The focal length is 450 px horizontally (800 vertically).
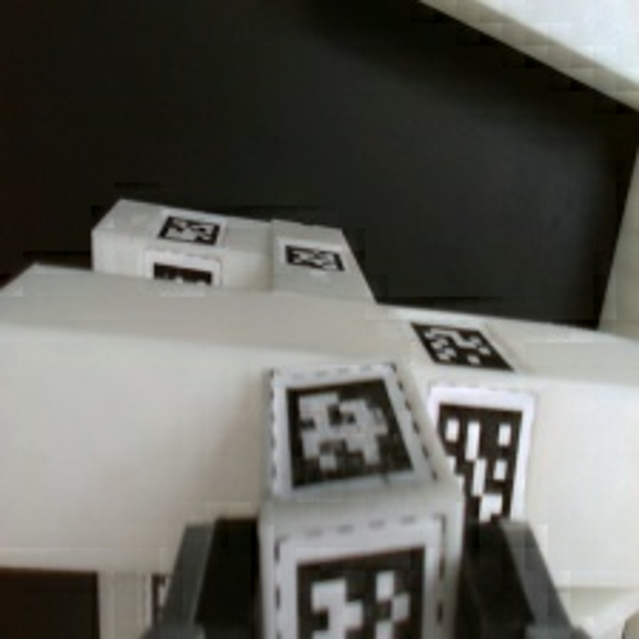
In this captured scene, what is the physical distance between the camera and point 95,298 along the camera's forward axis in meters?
0.110

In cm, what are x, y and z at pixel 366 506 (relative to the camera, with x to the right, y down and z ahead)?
(0.7, 1.8, 7.4)

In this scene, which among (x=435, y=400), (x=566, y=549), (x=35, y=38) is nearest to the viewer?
(x=435, y=400)

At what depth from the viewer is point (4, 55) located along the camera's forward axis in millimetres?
172

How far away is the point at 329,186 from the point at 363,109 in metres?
0.023

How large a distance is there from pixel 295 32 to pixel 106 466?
120mm

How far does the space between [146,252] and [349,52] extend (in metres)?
0.092

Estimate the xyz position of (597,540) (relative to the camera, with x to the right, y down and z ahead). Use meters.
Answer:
(0.070, 0.032, 0.115)

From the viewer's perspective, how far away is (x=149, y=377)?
102 mm

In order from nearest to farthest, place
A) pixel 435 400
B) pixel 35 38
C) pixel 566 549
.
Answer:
pixel 435 400 → pixel 566 549 → pixel 35 38

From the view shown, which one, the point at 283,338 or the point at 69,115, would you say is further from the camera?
the point at 69,115

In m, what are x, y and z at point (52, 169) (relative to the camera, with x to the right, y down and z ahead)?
(-0.108, -0.033, 0.180)

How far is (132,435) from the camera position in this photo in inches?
4.09

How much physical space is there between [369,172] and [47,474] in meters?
0.134

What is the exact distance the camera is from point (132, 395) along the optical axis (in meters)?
0.103

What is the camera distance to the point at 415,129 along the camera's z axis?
191 millimetres

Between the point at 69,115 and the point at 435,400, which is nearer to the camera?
the point at 435,400

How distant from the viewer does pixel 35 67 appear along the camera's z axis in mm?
174

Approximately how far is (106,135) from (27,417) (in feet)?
0.321

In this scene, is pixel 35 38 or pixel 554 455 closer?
pixel 554 455

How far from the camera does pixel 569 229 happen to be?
0.201 meters

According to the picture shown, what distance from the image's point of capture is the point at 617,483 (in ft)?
0.372

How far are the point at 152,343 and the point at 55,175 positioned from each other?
0.111m
